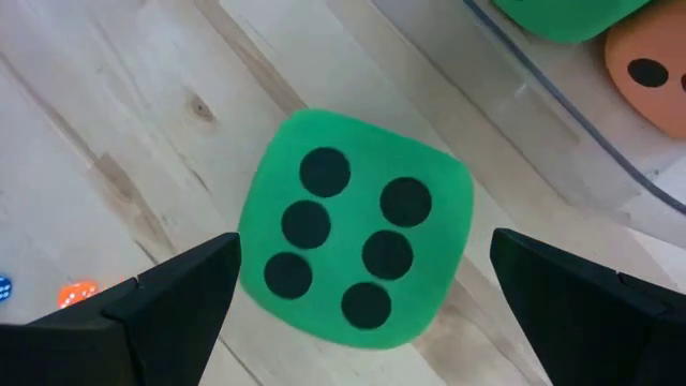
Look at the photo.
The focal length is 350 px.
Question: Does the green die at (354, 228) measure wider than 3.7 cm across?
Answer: Yes.

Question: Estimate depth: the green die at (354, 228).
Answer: 11.8 cm.

